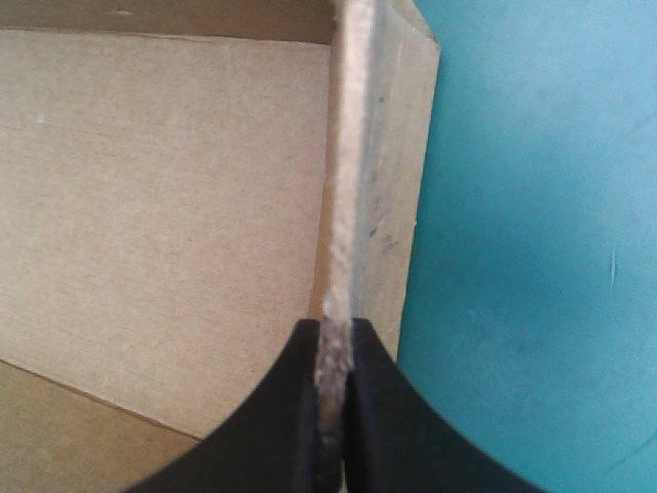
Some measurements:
Prompt: Is the surface at (197, 118) or is the surface at (576, 431) the farther one from the camera?
Response: The surface at (197, 118)

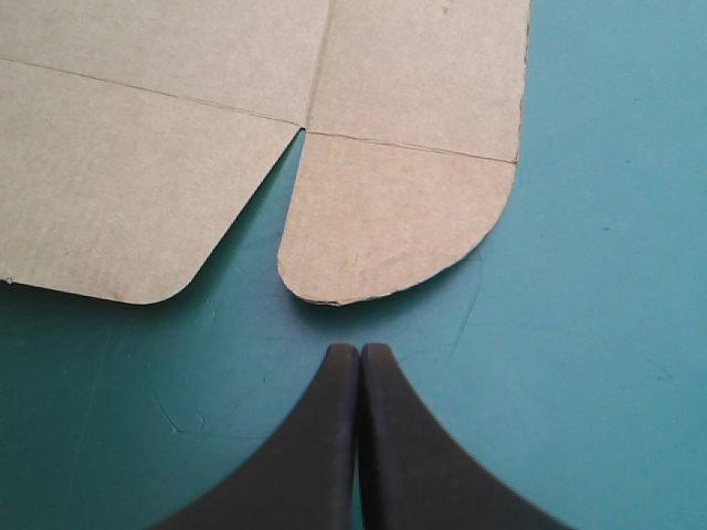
Prompt: Is the surface at (633, 41) or is the surface at (690, 220) the farther one from the camera?
Response: The surface at (633, 41)

